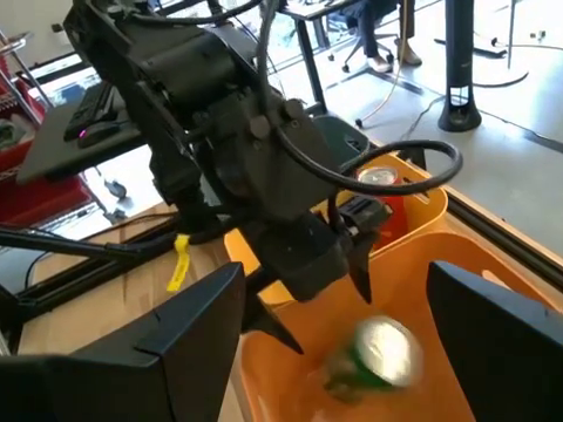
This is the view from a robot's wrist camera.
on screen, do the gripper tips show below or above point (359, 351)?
above
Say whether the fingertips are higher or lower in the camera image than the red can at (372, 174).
lower
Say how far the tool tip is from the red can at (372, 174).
42.7 cm
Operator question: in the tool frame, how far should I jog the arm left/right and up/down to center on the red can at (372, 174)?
8.0 cm right / 8.0 cm down
